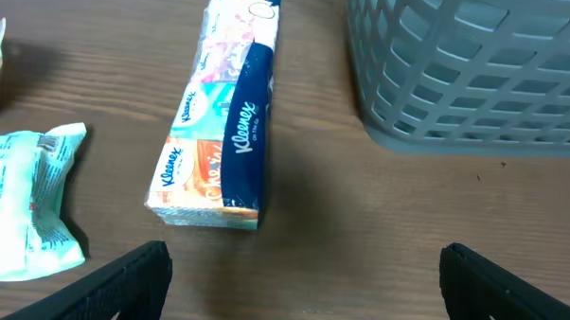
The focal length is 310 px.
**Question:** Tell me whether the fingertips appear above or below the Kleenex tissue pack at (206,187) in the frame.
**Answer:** below

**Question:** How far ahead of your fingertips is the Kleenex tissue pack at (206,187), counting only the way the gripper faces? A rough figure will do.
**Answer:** 0.10m

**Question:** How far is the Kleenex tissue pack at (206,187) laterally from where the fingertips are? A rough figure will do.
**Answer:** 0.07m to the left

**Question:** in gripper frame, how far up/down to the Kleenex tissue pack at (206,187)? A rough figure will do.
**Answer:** 0.04m down

